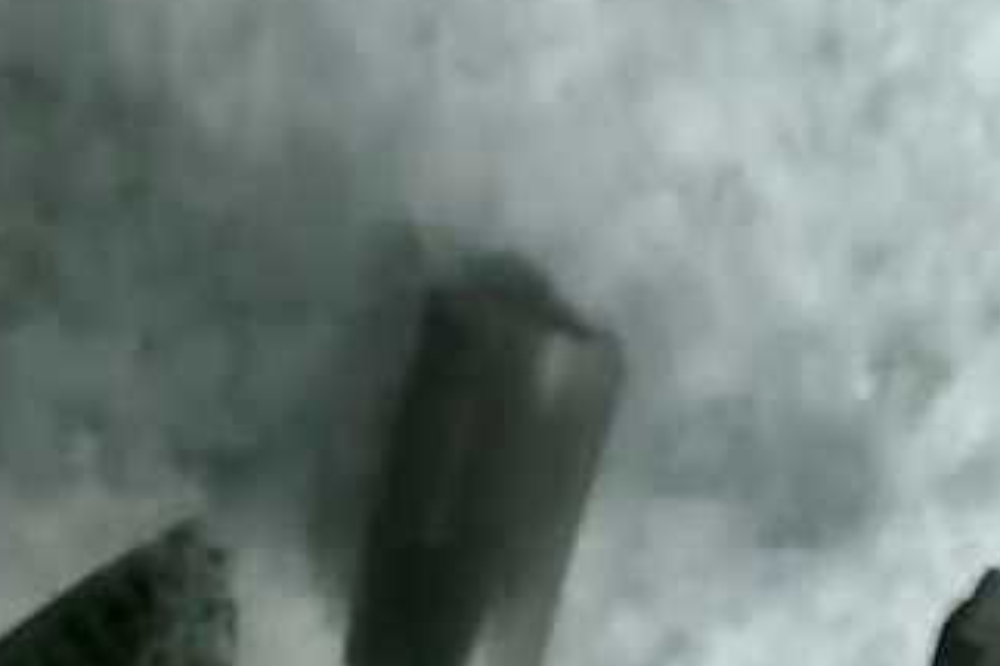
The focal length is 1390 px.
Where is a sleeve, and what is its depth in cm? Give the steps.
Pixel: (478, 490)
Edge pixels: (381, 467), (577, 524)
Size in the image = √((577 - 381)² + (524 - 467)²) = 204 px
Real size ≈ 1.8 cm
Distance = focal length × real size / size in the image = 1390 × 1.8 / 204 = 12.3 cm
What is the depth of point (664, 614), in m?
0.132
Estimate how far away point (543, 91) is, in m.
0.125
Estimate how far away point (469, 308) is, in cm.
11.9
